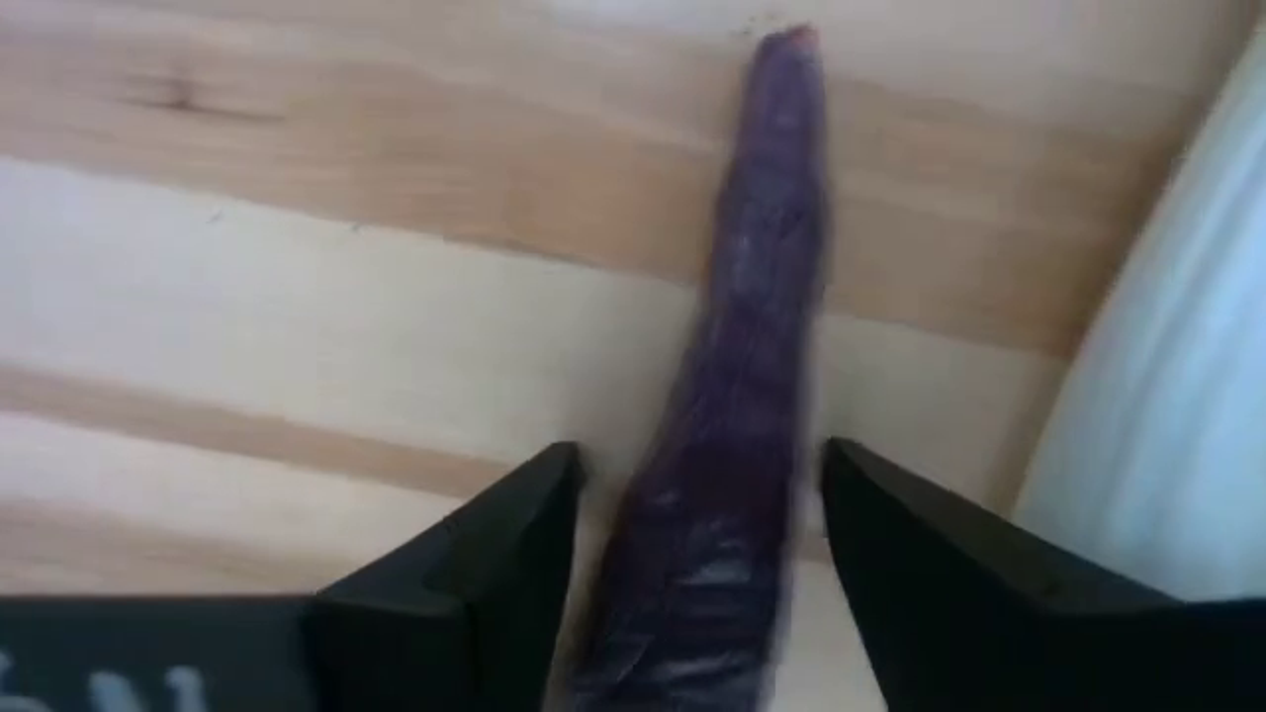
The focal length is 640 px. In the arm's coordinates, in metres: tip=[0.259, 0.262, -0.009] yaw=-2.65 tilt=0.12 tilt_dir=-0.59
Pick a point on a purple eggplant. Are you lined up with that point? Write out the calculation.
Purple eggplant: at (723, 436)
Where the gripper would land: (699, 468)
Offset right in the picture ≈ 0.003 m
Offset up in the picture ≈ 0.011 m
Picture right, in the arm's axes = (cos(yaw), sin(yaw)) = (cos(-2.65), sin(-2.65)) = (-0.882, -0.472)
Picture up, in the arm's axes = (-sin(yaw), cos(yaw)) = (0.472, -0.882)
Move = offset right × picture right + offset up × picture up = 0.003 × (-0.882, -0.472) + 0.011 × (0.472, -0.882) = (0.003, -0.011) m
New position = tip + move = (0.259, 0.262) + (0.003, -0.011) = (0.262, 0.251) m
Distance to move = √(0.003² + (-0.011)²) = 0.011 m
Lined up (within 0.02 m)? 0.011 < 0.02, so yes
